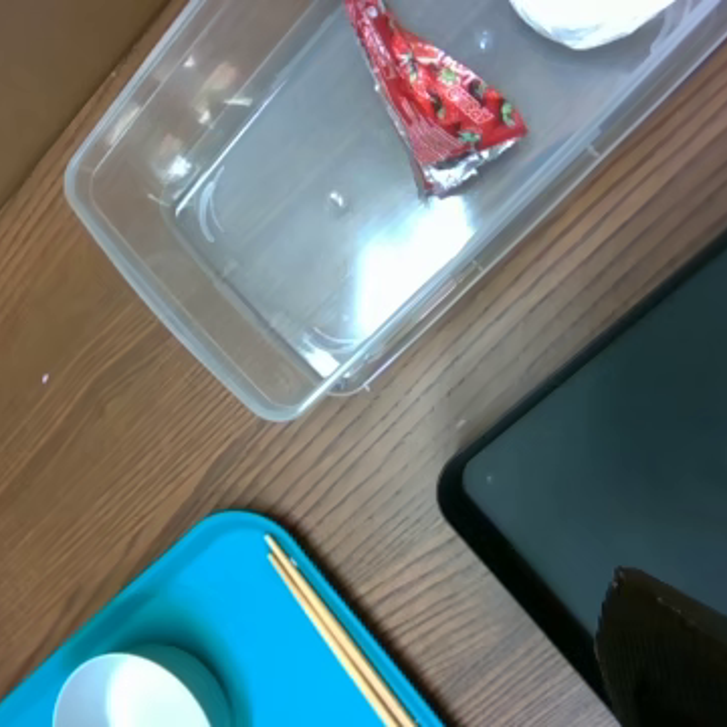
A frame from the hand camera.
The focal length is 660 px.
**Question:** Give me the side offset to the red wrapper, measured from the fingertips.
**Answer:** Looks like 9.6 centimetres right.

